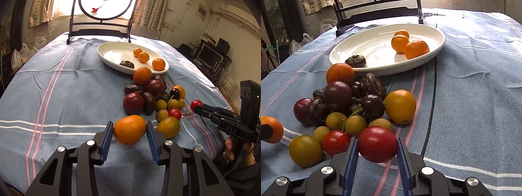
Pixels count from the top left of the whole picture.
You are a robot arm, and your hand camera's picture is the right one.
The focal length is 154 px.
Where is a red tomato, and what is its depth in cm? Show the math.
Location: (377, 144)
Endpoints: (377, 126), (377, 163)
Apparent size = 163 - 126 = 37 px
Real size ~ 3.0 cm
Distance from the camera = focal length * real size / apparent size = 154 * 3.0 / 37 = 12.5 cm
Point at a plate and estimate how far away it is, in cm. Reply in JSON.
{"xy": [377, 45], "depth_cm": 37.6}
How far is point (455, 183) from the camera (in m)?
0.07
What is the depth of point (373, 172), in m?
0.14
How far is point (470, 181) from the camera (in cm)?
6.3
